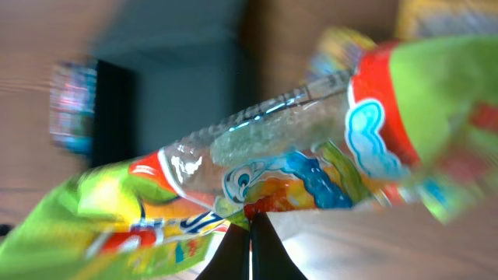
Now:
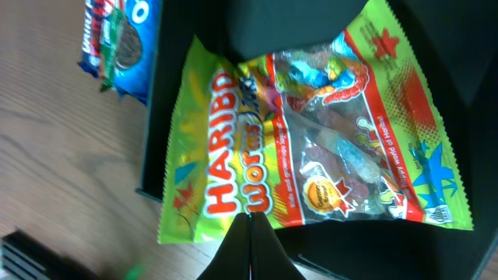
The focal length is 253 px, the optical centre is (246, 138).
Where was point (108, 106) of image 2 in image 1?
[76, 167]
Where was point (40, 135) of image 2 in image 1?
[31, 200]
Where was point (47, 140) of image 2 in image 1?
[36, 202]
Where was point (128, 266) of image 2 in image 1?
out of view
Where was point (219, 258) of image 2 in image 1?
on the gripper
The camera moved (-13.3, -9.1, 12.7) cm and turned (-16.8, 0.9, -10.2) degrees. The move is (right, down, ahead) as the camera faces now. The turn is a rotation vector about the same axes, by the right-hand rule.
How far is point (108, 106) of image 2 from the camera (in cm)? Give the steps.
Same point in image 1: (76, 167)
Lens distortion: small
With the camera's turn undone = (76, 167) rotated by (16.8, -0.9, 10.2) degrees = (70, 60)
Shift in y = 60 − 106 = -46 px
Pixels from centre = 60 − 138 = -78 px
Depth = (focal length × move down − pixels from centre × move ahead) ÷ shift = (253 × (-9.1) − (-78) × 12.7) ÷ (-46) = (-2302.3 − (-990.6)) ÷ (-46) = -1311.7 ÷ (-46) = 28.5 cm
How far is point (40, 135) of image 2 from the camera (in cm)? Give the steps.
Same point in image 1: (31, 200)
Lens distortion: small
With the camera's turn undone = (31, 200) rotated by (16.8, -0.9, 10.2) degrees = (24, 86)
Shift in y = 86 − 135 = -49 px
Pixels from centre = 86 − 138 = -52 px
Depth = (focal length × move down − pixels from centre × move ahead) ÷ shift = (253 × (-9.1) − (-52) × 12.7) ÷ (-49) = (-2302.3 − (-660.4)) ÷ (-49) = -1641.9 ÷ (-49) = 33.5 cm
